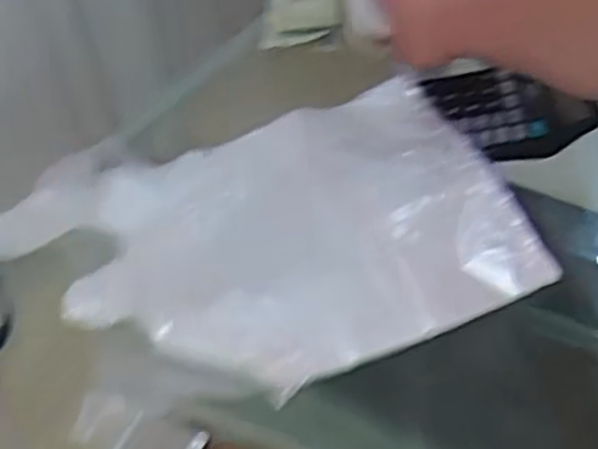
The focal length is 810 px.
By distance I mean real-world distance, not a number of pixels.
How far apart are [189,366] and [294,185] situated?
0.174m

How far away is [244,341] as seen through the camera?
20.40 inches

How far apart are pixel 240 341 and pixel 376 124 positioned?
24.3 cm

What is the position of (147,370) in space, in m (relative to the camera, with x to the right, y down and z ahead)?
(-0.099, 0.096, 0.532)

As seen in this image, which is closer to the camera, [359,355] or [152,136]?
[359,355]

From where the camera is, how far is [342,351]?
0.525m

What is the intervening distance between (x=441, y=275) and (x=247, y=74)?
316 mm

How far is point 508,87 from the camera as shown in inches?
27.34

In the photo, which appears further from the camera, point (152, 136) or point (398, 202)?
point (152, 136)

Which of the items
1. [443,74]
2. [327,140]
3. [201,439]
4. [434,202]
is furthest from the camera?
[443,74]

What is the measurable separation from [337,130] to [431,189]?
111 mm

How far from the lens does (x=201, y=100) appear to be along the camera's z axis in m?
0.776

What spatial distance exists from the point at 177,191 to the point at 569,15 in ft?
1.071

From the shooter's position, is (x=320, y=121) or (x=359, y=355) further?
(x=320, y=121)

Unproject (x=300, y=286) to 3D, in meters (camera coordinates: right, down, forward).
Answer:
(0.001, 0.043, 0.557)

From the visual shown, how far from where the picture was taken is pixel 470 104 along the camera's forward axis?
68.9 centimetres

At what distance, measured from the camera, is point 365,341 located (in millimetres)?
529

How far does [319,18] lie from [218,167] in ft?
0.868

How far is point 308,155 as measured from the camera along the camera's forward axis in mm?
651

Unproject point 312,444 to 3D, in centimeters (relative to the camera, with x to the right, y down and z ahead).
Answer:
(1.3, 21.0, 77.2)

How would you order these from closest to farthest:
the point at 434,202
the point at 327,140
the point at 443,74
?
the point at 434,202 → the point at 327,140 → the point at 443,74

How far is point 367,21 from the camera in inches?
30.61

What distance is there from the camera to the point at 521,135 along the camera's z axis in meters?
0.642
